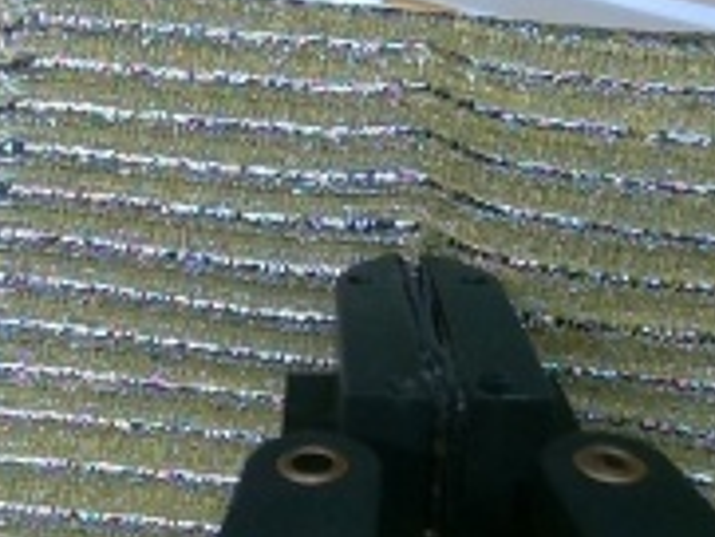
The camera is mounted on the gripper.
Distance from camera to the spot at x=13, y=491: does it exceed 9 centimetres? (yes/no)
yes
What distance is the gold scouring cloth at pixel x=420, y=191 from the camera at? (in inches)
about 4.6 inches
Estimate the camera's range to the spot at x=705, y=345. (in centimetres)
about 10.7 centimetres
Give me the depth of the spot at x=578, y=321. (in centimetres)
about 11.0 centimetres
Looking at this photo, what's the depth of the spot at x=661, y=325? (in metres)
about 0.108 metres
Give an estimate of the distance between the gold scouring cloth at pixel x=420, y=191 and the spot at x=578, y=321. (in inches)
about 1.1 inches
